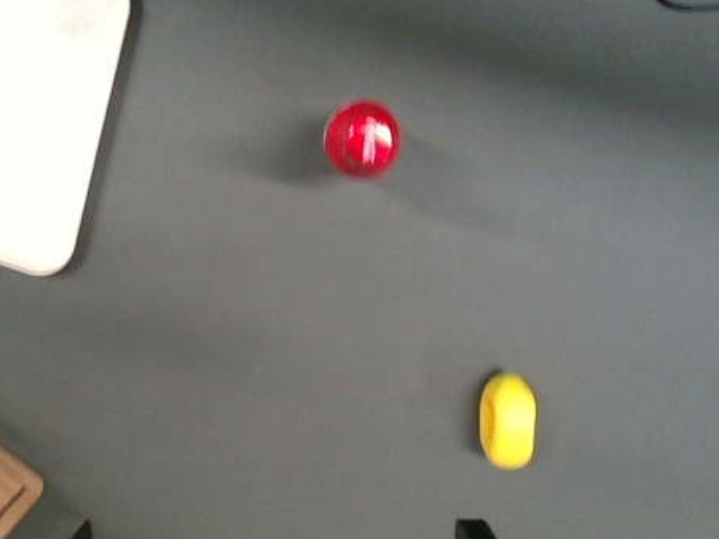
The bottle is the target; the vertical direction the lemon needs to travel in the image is up.
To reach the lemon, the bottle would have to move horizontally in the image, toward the right.
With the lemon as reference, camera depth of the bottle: closer.
